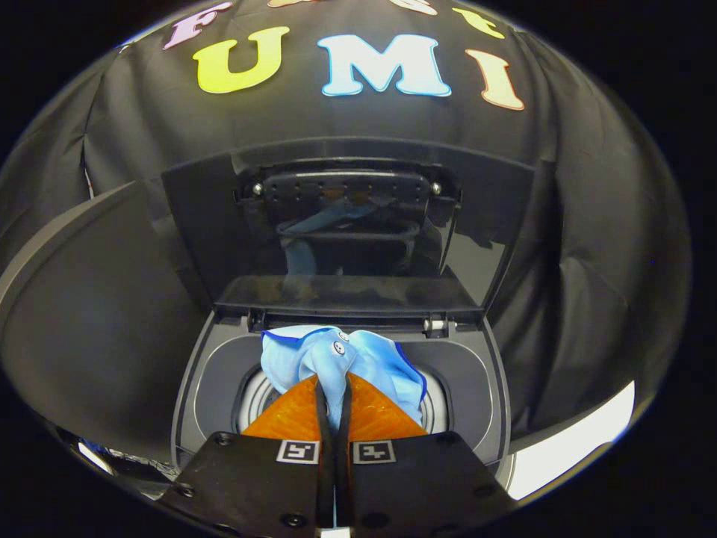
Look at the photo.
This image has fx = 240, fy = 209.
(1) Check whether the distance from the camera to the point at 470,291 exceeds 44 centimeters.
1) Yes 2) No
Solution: 2
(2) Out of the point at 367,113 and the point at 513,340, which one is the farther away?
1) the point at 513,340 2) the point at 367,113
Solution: 1
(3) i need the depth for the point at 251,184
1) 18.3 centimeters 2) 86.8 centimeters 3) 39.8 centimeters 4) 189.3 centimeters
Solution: 1
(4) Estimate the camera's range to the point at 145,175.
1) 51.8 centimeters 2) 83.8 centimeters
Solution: 1
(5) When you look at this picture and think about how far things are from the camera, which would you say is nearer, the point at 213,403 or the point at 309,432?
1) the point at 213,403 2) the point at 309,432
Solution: 2
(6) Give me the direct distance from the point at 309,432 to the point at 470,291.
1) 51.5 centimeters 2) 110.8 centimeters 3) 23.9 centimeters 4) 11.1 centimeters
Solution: 3
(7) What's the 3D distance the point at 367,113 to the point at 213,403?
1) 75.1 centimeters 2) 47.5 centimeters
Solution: 1
